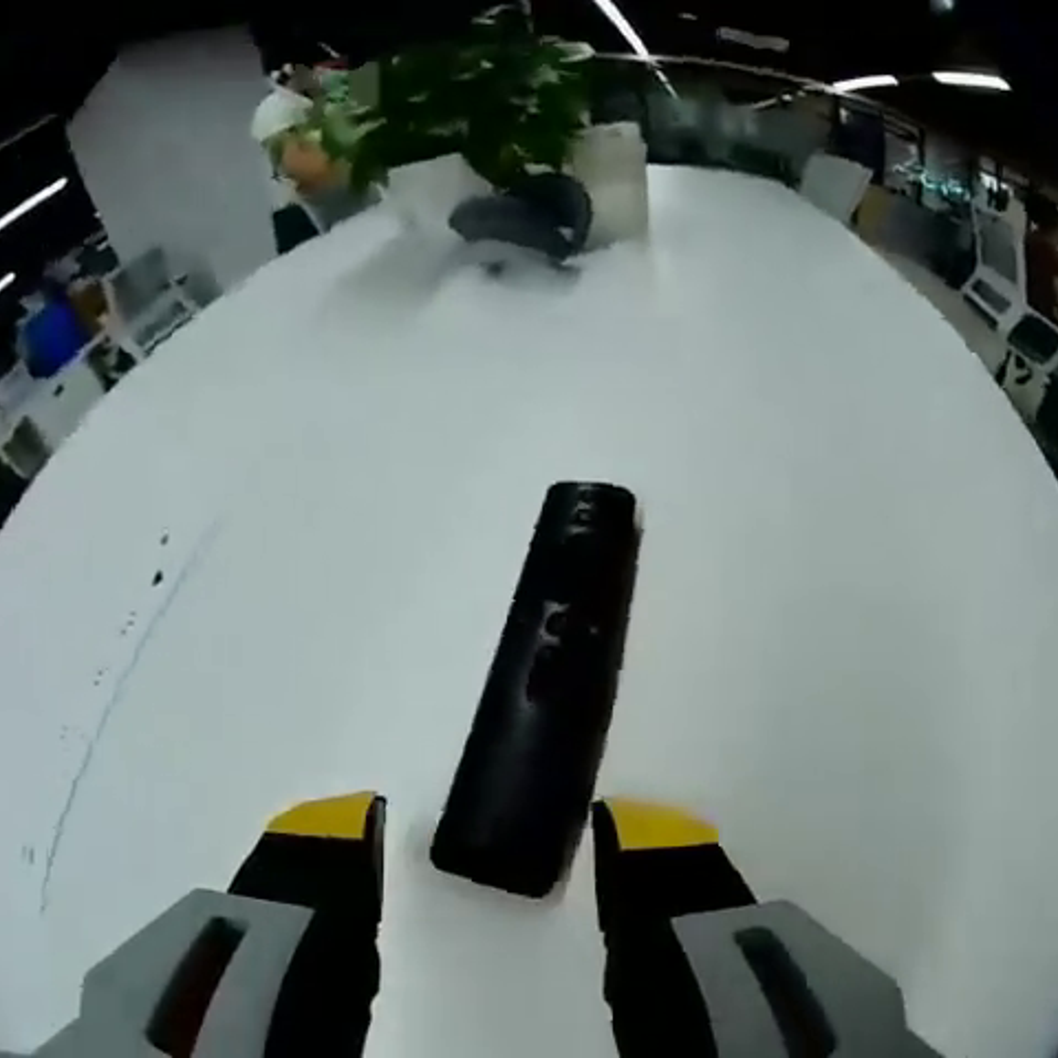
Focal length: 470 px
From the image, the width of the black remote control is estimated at 4.1 cm.
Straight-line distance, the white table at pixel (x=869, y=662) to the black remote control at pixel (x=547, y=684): 12.7 cm.
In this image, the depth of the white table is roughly 13.2 cm.
